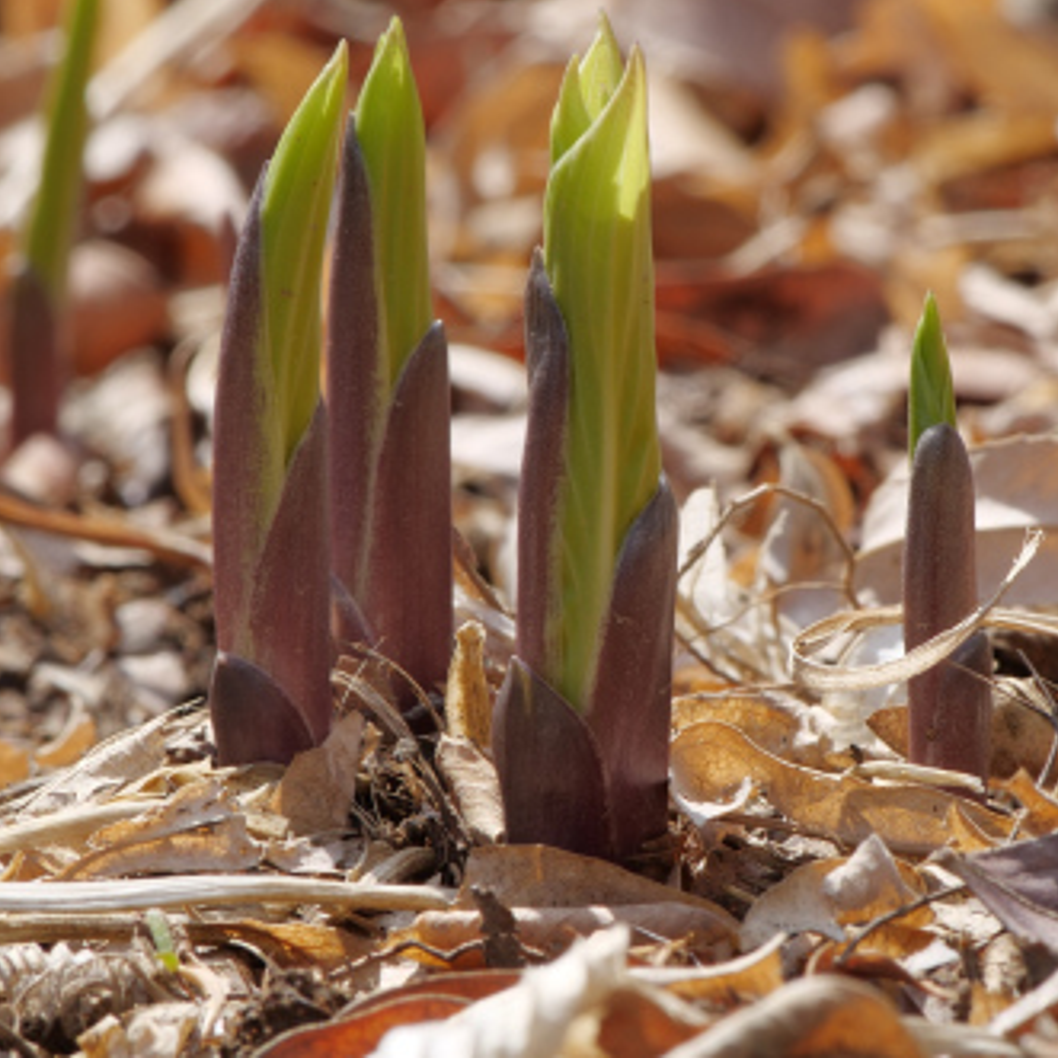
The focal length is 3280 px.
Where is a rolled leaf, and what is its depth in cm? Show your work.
Position in the image: (589, 497)
Opposite edges: (583, 848), (602, 23)
Size in the image = √((602 - 583)² + (848 - 23)²) = 825 px
True size ≈ 11.4 cm
Depth = focal length · true size / size in the image = 3280 · 11.4 / 825 = 45.3 cm
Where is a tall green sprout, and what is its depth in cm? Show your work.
Position in the image: (276, 452)
Opposite edges: (263, 759), (340, 55)
Size in the image = √((340 - 263)² + (759 - 55)²) = 708 px
True size ≈ 10.4 cm
Depth = focal length · true size / size in the image = 3280 · 10.4 / 708 = 48.2 cm
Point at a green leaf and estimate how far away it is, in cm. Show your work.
Position in the image: (599, 343)
Opposite edges: (580, 707), (605, 23)
Size in the image = √((605 - 580)² + (707 - 23)²) = 684 px
True size ≈ 9.3 cm
Depth = focal length · true size / size in the image = 3280 · 9.3 / 684 = 44.6 cm
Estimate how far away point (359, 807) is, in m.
0.49
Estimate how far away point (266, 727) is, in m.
0.49
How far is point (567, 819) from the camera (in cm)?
46.5
